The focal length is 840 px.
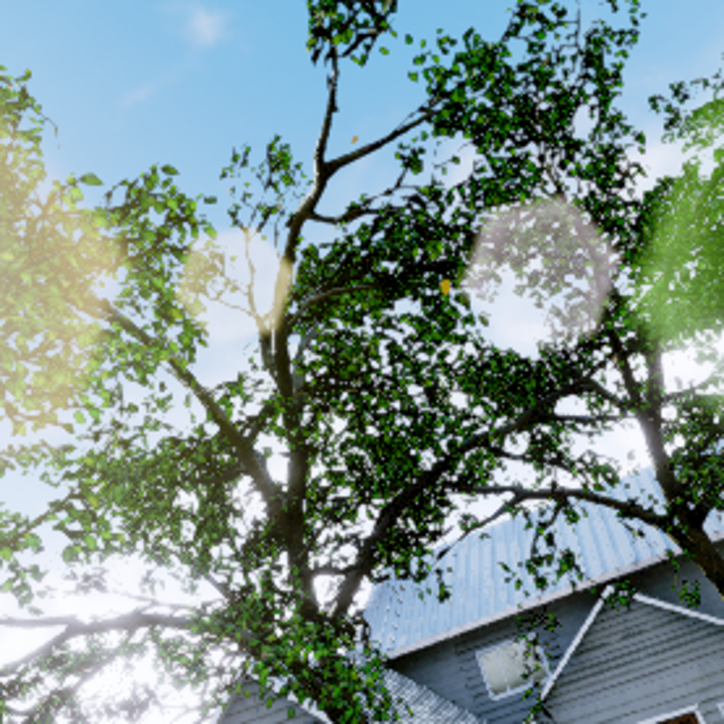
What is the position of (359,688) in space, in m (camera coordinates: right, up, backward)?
(-0.03, -4.15, -11.31)

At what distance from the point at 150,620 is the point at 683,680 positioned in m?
14.1

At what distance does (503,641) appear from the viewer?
1038 inches

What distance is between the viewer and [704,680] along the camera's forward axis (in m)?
21.6

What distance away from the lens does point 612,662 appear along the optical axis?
22.4m

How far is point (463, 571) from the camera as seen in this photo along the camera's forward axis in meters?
29.7

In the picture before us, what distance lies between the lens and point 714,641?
71.4ft

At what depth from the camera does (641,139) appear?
1279 centimetres

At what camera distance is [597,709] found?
73.1 ft

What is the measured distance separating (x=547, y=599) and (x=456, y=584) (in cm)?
422

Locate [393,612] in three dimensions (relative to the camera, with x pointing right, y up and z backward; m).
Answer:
(1.08, -8.29, -29.25)

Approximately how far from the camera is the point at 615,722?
869 inches

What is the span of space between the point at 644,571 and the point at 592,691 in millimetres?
4539

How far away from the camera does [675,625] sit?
2216 cm

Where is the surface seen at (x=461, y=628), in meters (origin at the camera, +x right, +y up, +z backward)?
(3.03, -7.92, -26.30)
